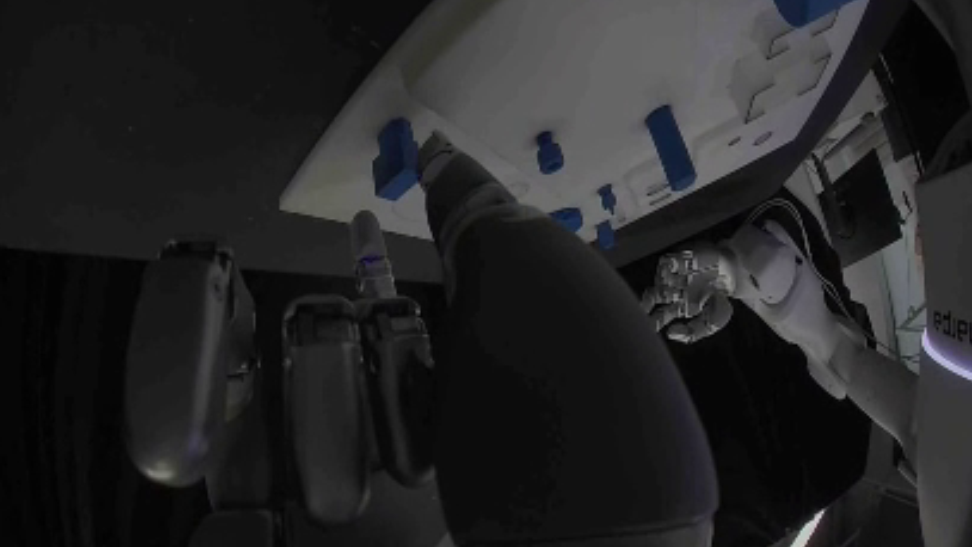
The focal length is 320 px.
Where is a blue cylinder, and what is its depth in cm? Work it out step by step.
Pixel: (665, 132)
Endpoints: (657, 111), (685, 186)
Apparent size = sqrt((685 - 657)^2 + (186 - 111)^2) = 80 px
True size: about 3.7 cm
Depth = focal length * true size / apparent size = 320 * 3.7 / 80 = 14.8 cm
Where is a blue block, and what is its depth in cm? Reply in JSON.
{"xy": [395, 173], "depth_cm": 13.7}
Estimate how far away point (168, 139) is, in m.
0.114
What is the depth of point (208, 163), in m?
0.138
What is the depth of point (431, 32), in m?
0.104
